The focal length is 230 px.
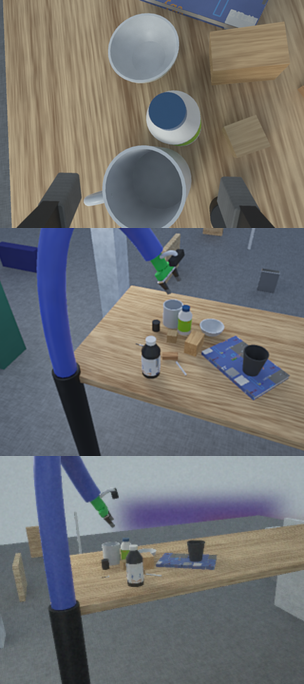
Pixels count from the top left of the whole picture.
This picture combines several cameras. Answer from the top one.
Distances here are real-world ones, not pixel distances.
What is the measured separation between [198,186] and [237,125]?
0.088m

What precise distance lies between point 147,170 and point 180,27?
194 mm

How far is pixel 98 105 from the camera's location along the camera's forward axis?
12.54 inches

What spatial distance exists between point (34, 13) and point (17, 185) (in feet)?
0.873

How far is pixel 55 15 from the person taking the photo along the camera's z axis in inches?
14.17

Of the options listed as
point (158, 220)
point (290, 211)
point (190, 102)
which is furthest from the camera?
point (290, 211)

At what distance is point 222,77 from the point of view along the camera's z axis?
259 mm

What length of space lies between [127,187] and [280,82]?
21.8 cm

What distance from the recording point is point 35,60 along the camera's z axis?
1.163 ft

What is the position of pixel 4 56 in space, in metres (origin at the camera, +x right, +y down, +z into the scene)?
(-0.880, -0.339, 1.365)

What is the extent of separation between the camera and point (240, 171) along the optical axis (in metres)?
0.265

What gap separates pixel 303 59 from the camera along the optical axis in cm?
27.0

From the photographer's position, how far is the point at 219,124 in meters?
0.279

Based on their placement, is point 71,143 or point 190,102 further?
point 71,143

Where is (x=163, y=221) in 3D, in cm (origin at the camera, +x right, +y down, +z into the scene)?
(1.1, 9.9, 21.0)

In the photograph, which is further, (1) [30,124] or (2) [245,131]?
(1) [30,124]

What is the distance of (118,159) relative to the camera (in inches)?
8.50
